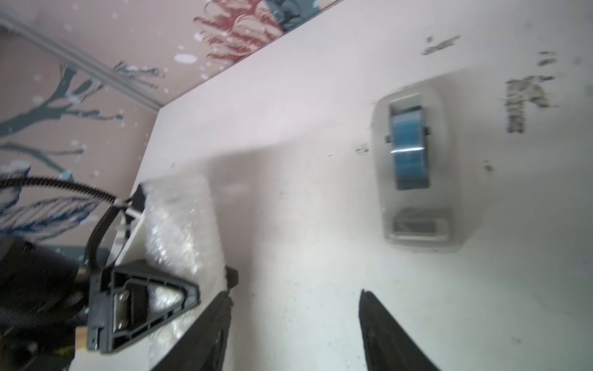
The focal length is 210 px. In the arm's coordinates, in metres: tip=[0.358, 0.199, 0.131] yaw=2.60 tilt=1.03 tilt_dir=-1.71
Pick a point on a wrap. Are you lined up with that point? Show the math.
Wrap: pixel (180, 231)
Spot straight below the gripper: (368, 297)
Gap right in the picture ≈ -0.142 m
Gap up in the picture ≈ 0.050 m
Picture right, in the arm's axes = (cos(yaw), sin(yaw)) = (cos(2.60), sin(2.60)) = (-0.857, 0.516)
Picture up, in the arm's axes = (-sin(yaw), cos(yaw)) = (-0.516, -0.857)
Move = gap right · picture right + gap up · picture up = -0.142 · (-0.857, 0.516) + 0.050 · (-0.516, -0.857) = (0.096, -0.116) m
Goal = tip + move = (0.358, 0.199) + (0.096, -0.116) = (0.454, 0.083) m
Length of the move = √(0.096² + (-0.116)²) = 0.151 m
Lined up (within 0.02 m)? 0.151 ≥ 0.02, so no
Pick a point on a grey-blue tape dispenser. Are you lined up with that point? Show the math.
Grey-blue tape dispenser: pixel (416, 179)
Spot straight below the gripper: (368, 297)
Gap right in the picture ≈ 0.057 m
Gap up in the picture ≈ 0.075 m
Picture right, in the arm's axes = (cos(yaw), sin(yaw)) = (cos(2.60), sin(2.60)) = (-0.857, 0.516)
Picture up, in the arm's axes = (-sin(yaw), cos(yaw)) = (-0.516, -0.857)
Move = gap right · picture right + gap up · picture up = 0.057 · (-0.857, 0.516) + 0.075 · (-0.516, -0.857) = (-0.088, -0.035) m
Goal = tip + move = (0.358, 0.199) + (-0.088, -0.035) = (0.270, 0.164) m
Length of the move = √((-0.088)² + (-0.035)²) = 0.095 m
Lined up (within 0.02 m)? 0.095 ≥ 0.02, so no
